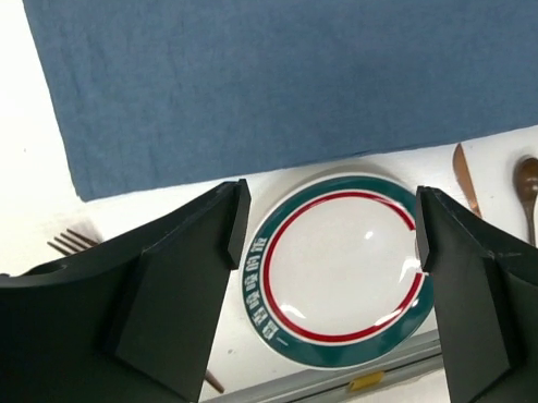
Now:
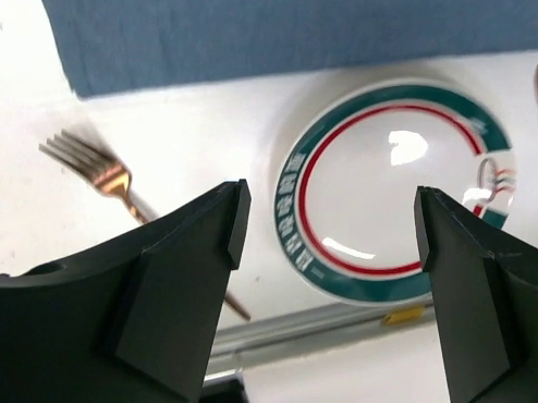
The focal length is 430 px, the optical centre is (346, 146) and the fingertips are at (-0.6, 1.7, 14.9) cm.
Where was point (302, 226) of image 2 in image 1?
[267, 300]
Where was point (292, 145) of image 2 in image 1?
[256, 229]
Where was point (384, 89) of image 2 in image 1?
[330, 181]
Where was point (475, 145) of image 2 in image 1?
[410, 223]
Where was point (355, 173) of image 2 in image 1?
[311, 251]
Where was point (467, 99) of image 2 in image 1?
[399, 185]
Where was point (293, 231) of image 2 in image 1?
[259, 304]
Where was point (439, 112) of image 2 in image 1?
[376, 198]
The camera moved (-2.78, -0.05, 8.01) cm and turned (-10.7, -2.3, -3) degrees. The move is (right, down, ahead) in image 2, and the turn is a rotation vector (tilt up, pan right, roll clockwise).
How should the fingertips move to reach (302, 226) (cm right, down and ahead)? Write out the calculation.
Same point in image 1: (267, 300)
Lens distortion: small
With the camera's turn undone = (267, 300) rotated by (10.7, 2.3, 3) degrees = (282, 210)
Disparity in x = 282 - 302 = -20 px
Pixels from centre = 282 - 346 = -64 px
Depth = (focal length * move right - pixels from centre * move ahead) / disparity = (430 * (-2.78) - (-64) * 8.01) / (-20) = (-1195.4 - (-512.64)) / (-20) = -682.76 / (-20) = 34.1 cm
Right of the camera = (x - centre x) * depth / focal length = (302 - 346) * 34.1 / 430 = -3.5 cm
Down from the camera = (y - centre y) * depth / focal length = (226 - 146) * 34.1 / 430 = 6.3 cm
Offset = (right, down, depth) - fingertips = (-3.5, 6.3, 34.1) - (-0.6, 1.7, 14.9) = (-2.9, 4.6, 19.2) cm
Between the fingers? no
